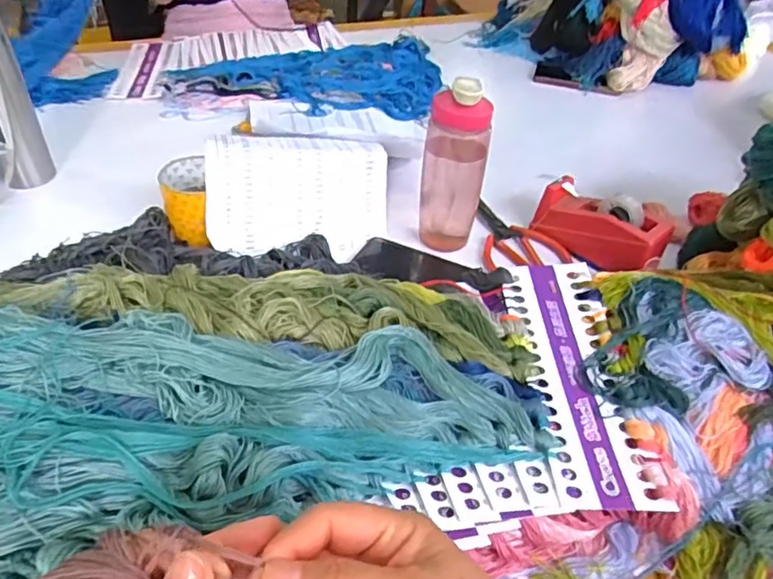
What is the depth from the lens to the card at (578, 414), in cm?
49.1
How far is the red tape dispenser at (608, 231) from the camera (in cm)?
71.1
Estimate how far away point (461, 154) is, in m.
0.638
